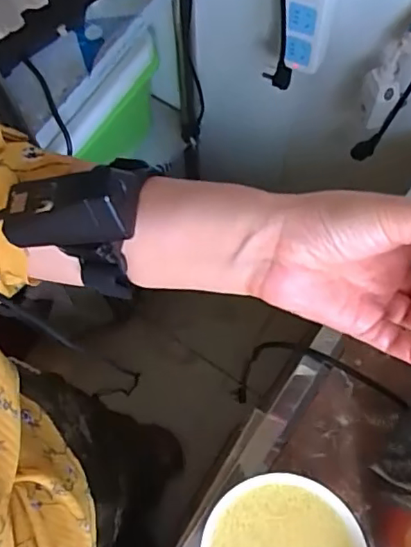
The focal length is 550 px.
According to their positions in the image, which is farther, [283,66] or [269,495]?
[283,66]

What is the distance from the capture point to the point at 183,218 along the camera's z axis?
11.32 inches

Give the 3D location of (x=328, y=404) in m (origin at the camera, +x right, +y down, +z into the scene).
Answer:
(0.123, 0.132, 0.564)

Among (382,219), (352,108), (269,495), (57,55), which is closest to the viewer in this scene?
(382,219)

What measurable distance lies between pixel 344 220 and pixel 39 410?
1.090ft

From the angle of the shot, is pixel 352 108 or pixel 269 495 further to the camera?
pixel 352 108

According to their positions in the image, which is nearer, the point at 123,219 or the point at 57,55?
the point at 123,219

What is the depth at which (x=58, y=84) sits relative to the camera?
622mm

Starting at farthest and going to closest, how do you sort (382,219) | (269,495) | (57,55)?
(57,55) > (269,495) > (382,219)

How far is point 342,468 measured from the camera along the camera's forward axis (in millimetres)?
543

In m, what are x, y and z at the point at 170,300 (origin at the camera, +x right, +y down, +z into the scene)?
(-0.080, 0.060, 1.240)

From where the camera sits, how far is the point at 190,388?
1.275 metres

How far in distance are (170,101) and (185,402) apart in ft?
2.186

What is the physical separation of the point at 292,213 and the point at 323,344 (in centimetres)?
32.4

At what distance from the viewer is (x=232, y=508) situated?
481 millimetres

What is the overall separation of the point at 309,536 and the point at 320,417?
11.6 centimetres

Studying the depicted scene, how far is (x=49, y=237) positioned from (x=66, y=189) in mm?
30

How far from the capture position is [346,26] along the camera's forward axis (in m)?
0.659

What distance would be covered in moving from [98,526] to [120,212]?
0.338 metres

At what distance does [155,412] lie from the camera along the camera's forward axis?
128.7cm

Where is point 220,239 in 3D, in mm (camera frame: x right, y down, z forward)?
(7, -17, 283)

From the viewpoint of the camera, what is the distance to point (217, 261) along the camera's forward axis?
0.287 m

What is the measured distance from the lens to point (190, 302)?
48.65 inches
